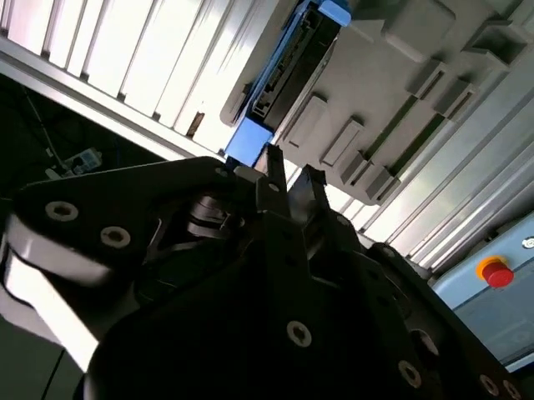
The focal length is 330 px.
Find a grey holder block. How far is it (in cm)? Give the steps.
Pixel: (459, 96)
Opposite edges: (446, 91), (465, 107)
Size in pixels = √((465 − 446)² + (107 − 91)²) = 25 px
True size ≈ 2.4 cm
Distance from the camera = focal length × true size / size in pixels = 330 × 2.4 / 25 = 31.7 cm
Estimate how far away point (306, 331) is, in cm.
6.6
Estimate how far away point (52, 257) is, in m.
0.065
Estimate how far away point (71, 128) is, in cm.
119.0
